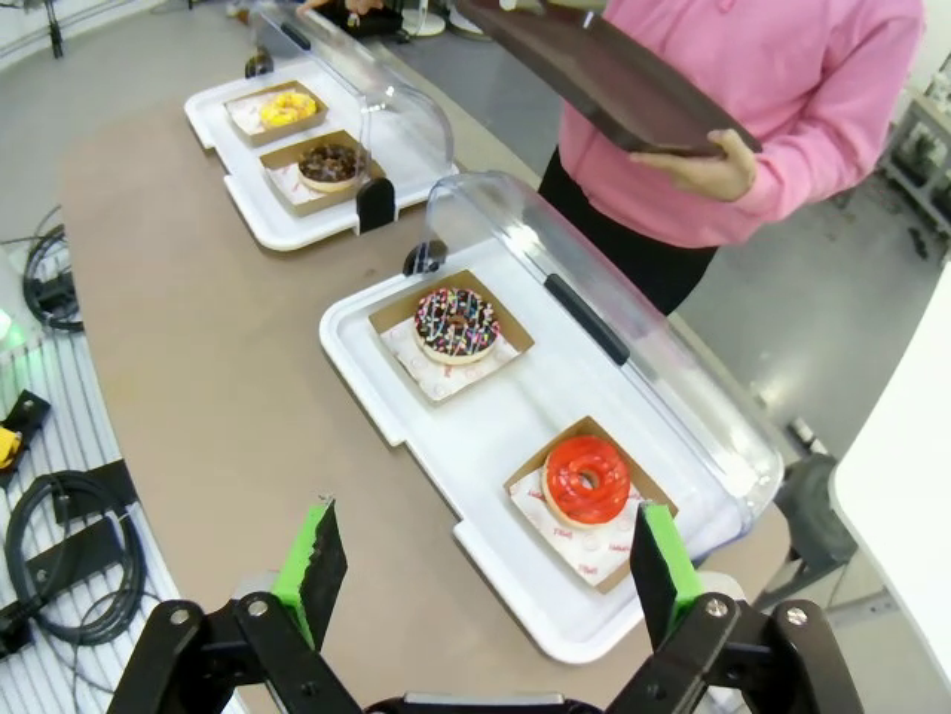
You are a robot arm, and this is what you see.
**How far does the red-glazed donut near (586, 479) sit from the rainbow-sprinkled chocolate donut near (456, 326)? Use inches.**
They're about 8.4 inches apart.

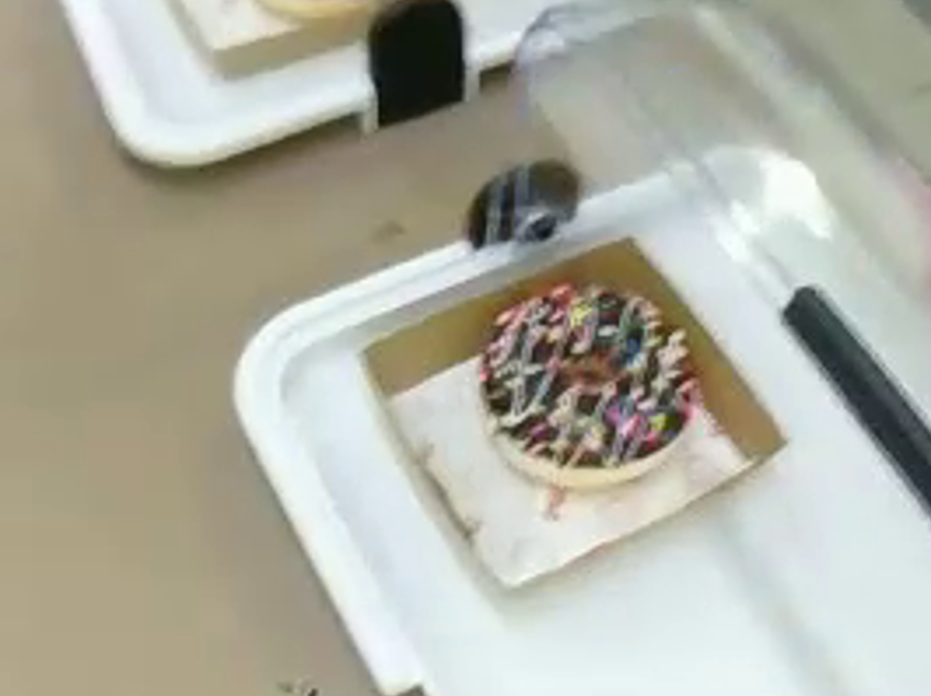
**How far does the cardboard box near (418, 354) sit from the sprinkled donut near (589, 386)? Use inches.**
They're about 3.1 inches apart.

